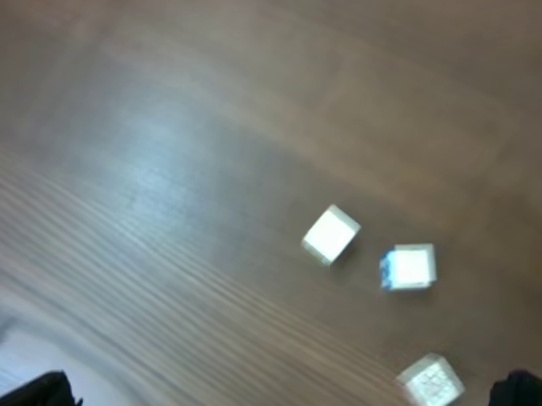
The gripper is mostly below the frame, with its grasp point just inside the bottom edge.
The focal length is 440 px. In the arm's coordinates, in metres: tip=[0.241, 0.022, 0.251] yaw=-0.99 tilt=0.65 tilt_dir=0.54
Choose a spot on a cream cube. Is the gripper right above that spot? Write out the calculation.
Cream cube: at (330, 236)
Going straight down, the gripper lands at: (277, 343)
Error right in the picture ≈ 0.039 m
Error up in the picture ≈ 0.082 m
Picture right, in the arm's axes = (cos(yaw), sin(yaw)) = (cos(-0.99), sin(-0.99)) = (0.549, -0.836)
Picture up, in the arm's axes = (-sin(yaw), cos(yaw)) = (0.836, 0.549)
Move = error right · picture right + error up · picture up = 0.039 · (0.549, -0.836) + 0.082 · (0.836, 0.549) = (0.090, 0.012) m
New position = tip + move = (0.241, 0.022) + (0.090, 0.012) = (0.331, 0.034) m
Length of the move = √(0.090² + 0.012²) = 0.091 m
Lined up (within 0.02 m)? 0.091 ≥ 0.02, so no
